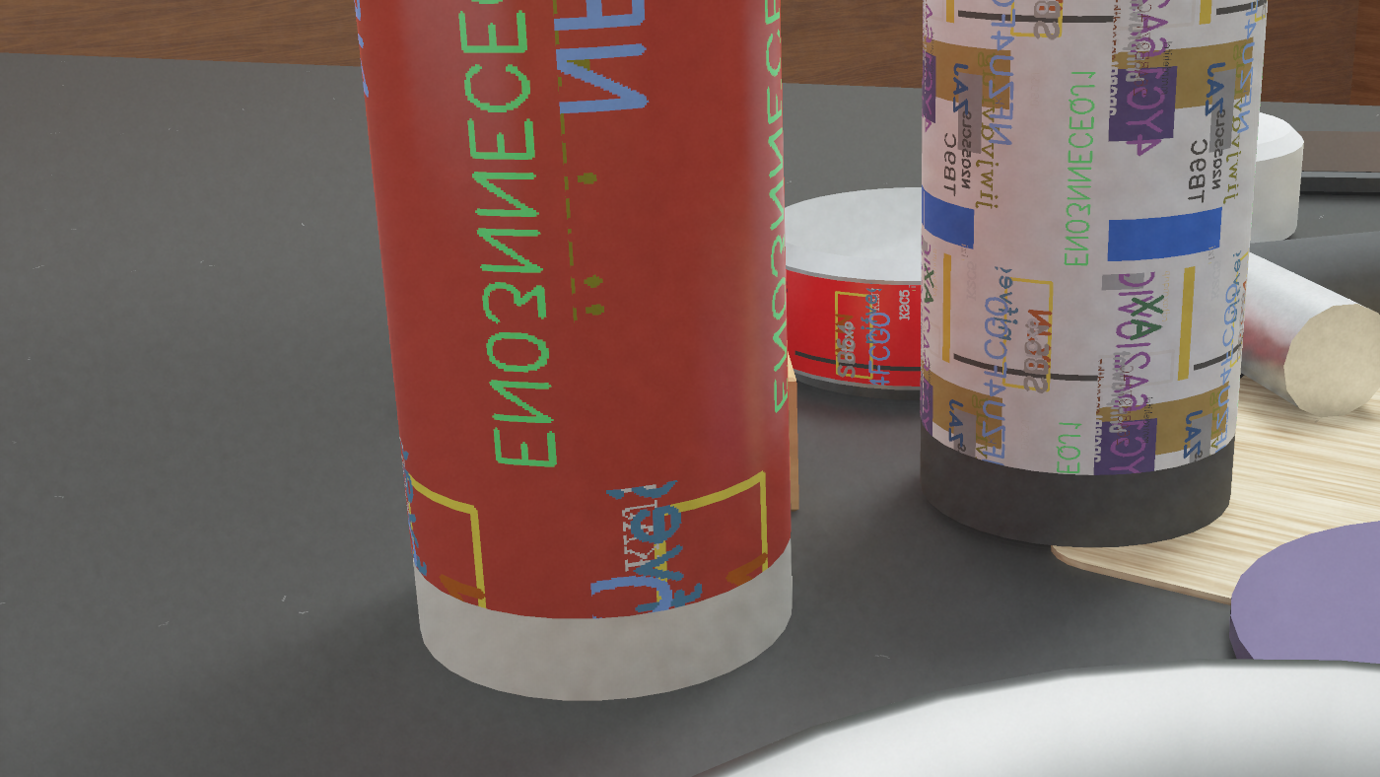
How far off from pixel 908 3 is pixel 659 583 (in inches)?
132.05

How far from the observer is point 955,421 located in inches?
12.87

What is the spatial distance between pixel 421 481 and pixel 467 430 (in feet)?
0.06

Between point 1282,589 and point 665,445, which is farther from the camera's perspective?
point 1282,589

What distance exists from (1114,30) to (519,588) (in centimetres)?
13.8

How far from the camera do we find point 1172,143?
0.966 feet

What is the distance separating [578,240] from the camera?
0.25 metres

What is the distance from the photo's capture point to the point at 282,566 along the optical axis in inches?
12.96

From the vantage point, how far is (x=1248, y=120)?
30.4 centimetres

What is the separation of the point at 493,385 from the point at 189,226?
38.4 centimetres

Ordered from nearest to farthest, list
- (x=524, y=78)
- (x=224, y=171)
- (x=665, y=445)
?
(x=524, y=78)
(x=665, y=445)
(x=224, y=171)

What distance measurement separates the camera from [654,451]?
10.33 inches

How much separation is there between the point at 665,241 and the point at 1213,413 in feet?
0.41

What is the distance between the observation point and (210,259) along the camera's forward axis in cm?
56.1

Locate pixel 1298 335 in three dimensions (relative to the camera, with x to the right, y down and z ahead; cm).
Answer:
(13.5, -1.2, 37.1)

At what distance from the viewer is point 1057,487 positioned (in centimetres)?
31.7

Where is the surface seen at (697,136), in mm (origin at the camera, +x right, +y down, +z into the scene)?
(1, -38, 251)

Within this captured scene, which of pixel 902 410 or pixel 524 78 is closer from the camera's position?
pixel 524 78

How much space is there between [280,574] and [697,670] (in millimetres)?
95

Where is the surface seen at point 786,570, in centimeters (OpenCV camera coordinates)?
(1.7, 3.2, 29.4)

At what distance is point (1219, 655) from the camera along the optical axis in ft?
0.92

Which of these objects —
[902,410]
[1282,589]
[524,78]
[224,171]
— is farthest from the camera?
[224,171]

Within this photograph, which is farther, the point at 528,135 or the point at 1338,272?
the point at 1338,272
